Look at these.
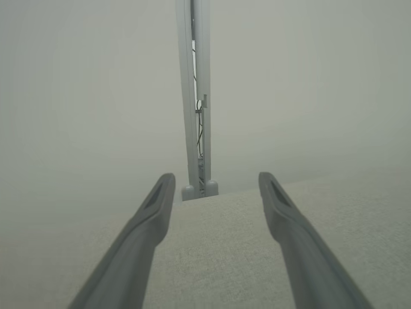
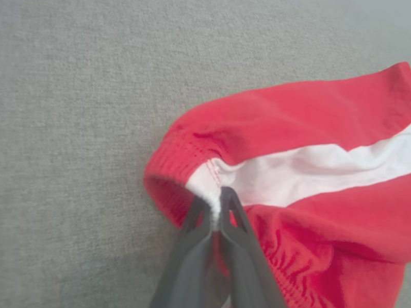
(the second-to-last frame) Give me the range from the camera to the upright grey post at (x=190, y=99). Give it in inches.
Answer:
approximately 21.0 inches
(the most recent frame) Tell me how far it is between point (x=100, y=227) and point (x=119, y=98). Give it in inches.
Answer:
approximately 2.6 inches
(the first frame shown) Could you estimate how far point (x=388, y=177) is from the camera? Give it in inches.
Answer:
approximately 16.4 inches
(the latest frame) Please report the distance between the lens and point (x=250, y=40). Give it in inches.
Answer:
approximately 7.8 inches
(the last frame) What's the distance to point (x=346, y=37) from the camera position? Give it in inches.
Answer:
approximately 10.9 inches
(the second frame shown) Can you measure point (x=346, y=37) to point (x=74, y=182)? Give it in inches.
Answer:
approximately 12.2 inches
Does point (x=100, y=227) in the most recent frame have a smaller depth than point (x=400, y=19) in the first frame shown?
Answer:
yes
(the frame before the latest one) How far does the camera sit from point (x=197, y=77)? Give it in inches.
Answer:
approximately 20.7 inches
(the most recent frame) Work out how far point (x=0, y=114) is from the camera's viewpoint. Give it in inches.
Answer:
approximately 4.3 inches
